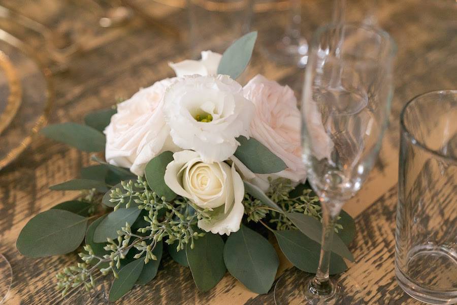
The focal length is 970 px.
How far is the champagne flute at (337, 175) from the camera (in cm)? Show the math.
Opposite edges: (356, 22), (321, 302)
Actual size: about 19.9 cm
Size in pixels = sqrt((356 - 321)^2 + (302 - 22)^2) = 282 px
Depth = focal length * actual size / size in pixels = 970 * 19.9 / 282 = 68.5 cm
